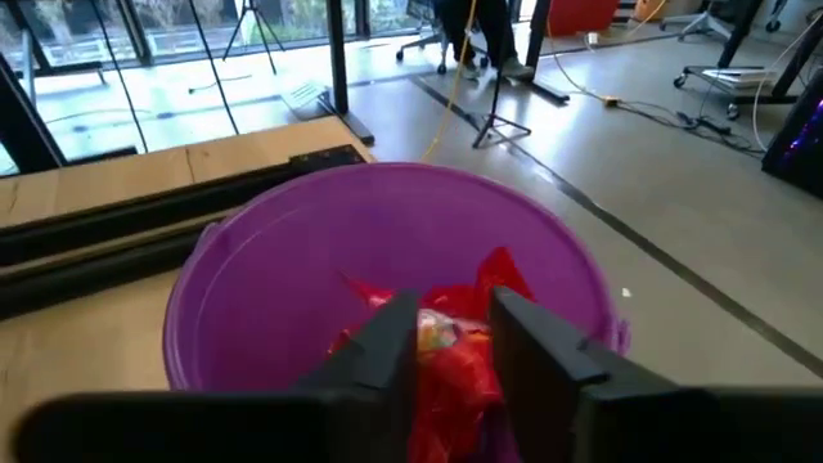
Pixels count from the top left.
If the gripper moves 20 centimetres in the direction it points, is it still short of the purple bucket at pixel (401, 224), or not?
nope

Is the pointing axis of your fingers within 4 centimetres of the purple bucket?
yep

